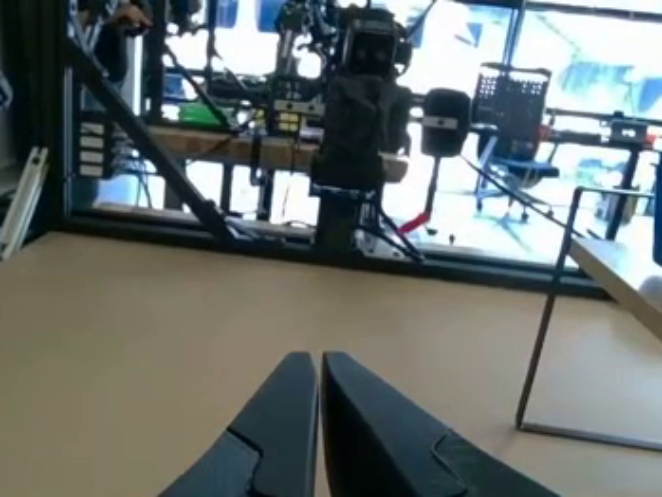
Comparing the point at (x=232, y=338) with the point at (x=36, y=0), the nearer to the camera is the point at (x=232, y=338).
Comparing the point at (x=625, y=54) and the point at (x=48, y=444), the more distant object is the point at (x=625, y=54).
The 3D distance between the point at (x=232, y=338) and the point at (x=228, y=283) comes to fifteen centimetres.
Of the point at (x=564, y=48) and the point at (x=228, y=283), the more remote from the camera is the point at (x=564, y=48).
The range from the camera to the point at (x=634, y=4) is three hundred sixty-eight centimetres.
